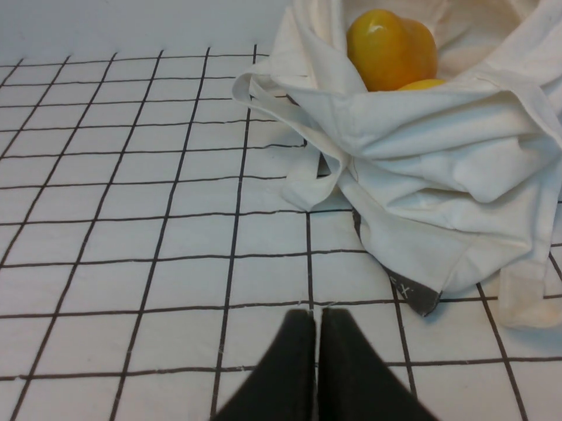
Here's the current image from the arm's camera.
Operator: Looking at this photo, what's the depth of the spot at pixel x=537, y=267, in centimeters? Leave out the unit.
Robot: 29.7
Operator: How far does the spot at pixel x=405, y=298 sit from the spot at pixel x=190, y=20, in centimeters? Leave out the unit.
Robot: 38.1
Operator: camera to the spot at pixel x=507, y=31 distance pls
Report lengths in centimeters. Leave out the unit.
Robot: 38.3
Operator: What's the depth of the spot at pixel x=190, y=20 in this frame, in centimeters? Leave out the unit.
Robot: 53.8
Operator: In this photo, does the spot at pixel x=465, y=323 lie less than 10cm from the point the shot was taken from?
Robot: no
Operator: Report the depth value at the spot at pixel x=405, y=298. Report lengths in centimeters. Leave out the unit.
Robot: 28.7
